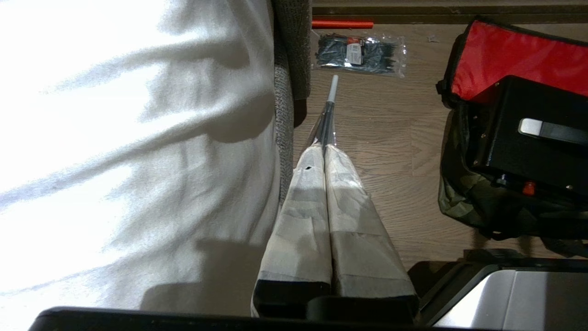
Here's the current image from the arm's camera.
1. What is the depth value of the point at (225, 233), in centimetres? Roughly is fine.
15
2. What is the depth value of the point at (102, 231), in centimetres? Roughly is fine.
10
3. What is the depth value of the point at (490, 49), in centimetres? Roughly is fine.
62
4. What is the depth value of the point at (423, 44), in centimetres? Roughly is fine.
69
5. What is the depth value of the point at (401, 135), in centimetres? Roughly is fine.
66
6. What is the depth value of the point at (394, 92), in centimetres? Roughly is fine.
68
